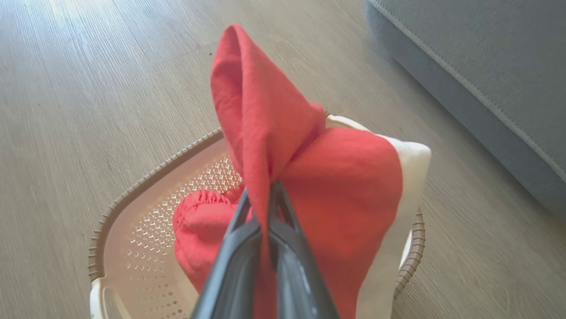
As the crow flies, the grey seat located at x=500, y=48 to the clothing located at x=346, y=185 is 37.3 centimeters.
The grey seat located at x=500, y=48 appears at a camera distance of 34.1 centimeters.
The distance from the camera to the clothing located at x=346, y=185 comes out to 11.2 centimeters.
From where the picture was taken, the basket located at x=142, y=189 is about 27.0 centimeters away.
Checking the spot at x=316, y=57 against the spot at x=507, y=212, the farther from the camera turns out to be the spot at x=316, y=57.
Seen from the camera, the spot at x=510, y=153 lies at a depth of 40.9 centimeters.
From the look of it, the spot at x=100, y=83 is 49.5 centimeters from the camera.
